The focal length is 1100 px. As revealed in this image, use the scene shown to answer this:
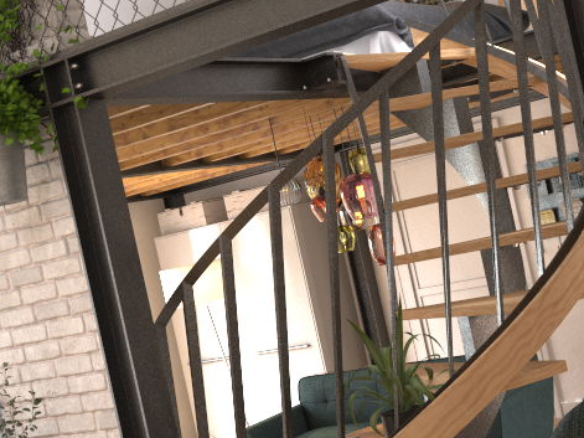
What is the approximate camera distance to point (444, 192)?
3740 millimetres

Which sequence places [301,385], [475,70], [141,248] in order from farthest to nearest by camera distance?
[141,248]
[301,385]
[475,70]

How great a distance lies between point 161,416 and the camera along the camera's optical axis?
12.6 ft

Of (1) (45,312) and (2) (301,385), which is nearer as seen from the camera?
(1) (45,312)

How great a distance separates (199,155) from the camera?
7179 millimetres

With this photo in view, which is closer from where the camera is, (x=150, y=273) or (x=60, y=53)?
(x=60, y=53)

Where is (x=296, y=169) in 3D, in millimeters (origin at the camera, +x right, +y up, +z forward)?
(19, 168, 3750)

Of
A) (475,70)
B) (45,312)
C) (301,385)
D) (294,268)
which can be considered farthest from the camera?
(294,268)

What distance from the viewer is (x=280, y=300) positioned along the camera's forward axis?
3786 millimetres

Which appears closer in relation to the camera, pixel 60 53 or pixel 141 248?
pixel 60 53

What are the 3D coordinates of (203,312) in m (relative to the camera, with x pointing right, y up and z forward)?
(-0.73, -0.78, 9.37)

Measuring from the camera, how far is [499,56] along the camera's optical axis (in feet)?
17.5

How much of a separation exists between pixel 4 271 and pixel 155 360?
0.79m

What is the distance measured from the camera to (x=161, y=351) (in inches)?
164

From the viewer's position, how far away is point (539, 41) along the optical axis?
16.5 feet

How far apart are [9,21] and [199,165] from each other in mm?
3807

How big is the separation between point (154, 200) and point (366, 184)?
444 centimetres

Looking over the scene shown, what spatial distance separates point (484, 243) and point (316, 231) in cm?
457

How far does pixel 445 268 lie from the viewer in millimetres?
3727

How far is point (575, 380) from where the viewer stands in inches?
315

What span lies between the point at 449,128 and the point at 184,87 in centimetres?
134

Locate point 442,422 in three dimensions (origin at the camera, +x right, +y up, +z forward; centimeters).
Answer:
(50, -68, 363)

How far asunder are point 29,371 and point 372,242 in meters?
2.35
